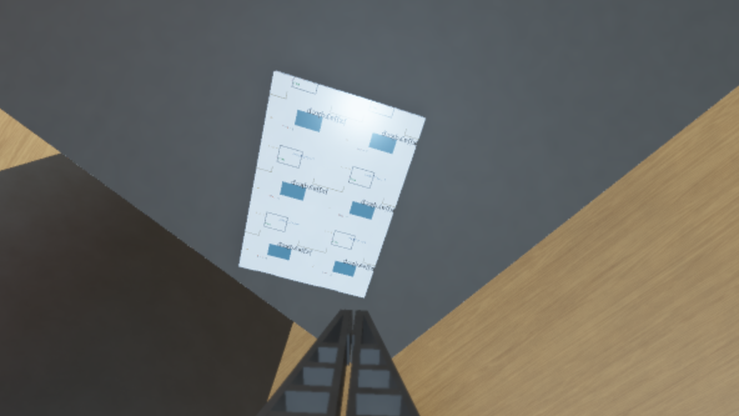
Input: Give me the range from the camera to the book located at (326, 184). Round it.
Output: 0.42 m.
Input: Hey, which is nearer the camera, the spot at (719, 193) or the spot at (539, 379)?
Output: The spot at (719, 193).
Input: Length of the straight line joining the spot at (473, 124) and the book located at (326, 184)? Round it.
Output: 0.18 m.
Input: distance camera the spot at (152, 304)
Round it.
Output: 0.77 m.
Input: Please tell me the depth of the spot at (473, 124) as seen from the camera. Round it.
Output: 0.40 m.
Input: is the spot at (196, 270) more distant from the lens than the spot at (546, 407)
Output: No.
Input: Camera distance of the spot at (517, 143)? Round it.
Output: 0.41 m.
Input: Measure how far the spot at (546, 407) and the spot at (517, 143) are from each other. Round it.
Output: 1.74 m.
